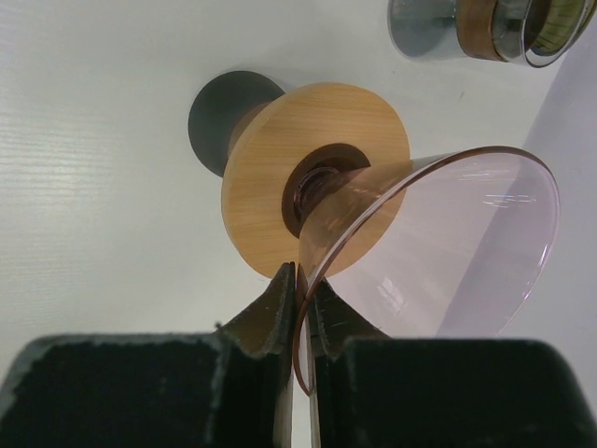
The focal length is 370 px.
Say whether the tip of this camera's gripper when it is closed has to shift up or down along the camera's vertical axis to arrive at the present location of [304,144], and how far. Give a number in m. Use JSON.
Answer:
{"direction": "up", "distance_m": 0.059}

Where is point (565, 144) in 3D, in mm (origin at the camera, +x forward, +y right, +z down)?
(511, 372, -117)

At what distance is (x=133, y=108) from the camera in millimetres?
268

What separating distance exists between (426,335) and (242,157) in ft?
0.48

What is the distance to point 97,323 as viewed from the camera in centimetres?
33.3

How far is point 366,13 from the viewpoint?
12.67 inches

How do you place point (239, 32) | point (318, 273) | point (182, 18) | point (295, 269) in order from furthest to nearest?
point (239, 32), point (182, 18), point (295, 269), point (318, 273)

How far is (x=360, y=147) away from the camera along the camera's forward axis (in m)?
0.21

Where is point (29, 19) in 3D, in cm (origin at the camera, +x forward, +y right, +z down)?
(21.9, -16.5, -12.5)

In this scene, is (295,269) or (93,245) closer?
(295,269)

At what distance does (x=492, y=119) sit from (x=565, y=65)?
145mm

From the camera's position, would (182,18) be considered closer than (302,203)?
No

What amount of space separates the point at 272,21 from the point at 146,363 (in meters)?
0.31

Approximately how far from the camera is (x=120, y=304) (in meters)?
0.34

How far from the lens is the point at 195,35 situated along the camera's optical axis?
26.5cm

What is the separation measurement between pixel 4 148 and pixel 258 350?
0.27m

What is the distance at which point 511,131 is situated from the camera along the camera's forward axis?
1.660 feet

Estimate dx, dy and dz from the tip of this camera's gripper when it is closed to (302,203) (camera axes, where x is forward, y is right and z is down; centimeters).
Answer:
(5.3, 0.1, -2.9)

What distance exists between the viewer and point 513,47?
25.7 cm

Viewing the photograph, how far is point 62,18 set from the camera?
0.23 metres

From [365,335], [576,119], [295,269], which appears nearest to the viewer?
[365,335]

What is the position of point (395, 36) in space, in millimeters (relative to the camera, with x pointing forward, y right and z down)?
(347, 88, -182)

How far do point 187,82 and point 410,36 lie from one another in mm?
212

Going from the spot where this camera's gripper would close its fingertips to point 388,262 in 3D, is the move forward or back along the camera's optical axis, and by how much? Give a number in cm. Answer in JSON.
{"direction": "forward", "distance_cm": 6.4}

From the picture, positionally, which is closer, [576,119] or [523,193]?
[523,193]

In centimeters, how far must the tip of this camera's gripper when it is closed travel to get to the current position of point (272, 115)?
7.5

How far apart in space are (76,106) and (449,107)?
37.6cm
